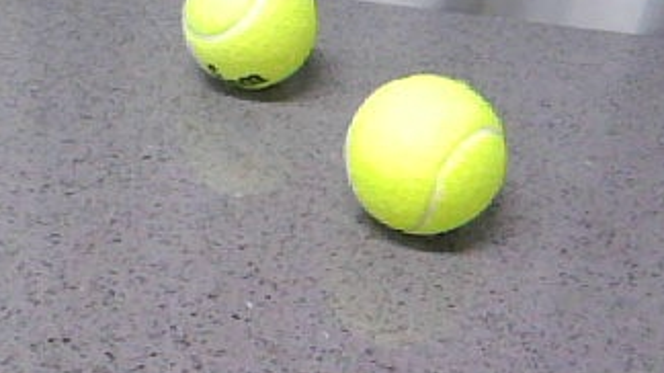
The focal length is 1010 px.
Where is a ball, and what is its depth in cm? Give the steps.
Position in the image: (425, 140)
Opposite edges: (350, 173), (503, 135)
Size in the image = sqrt((503 - 350)^2 + (173 - 135)^2) = 158 px
Physical size: about 6.3 cm
Distance from the camera = focal length * physical size / size in the image = 1010 * 6.3 / 158 = 40.3 cm
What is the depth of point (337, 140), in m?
0.486
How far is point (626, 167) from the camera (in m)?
0.494
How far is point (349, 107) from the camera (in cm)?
51.5
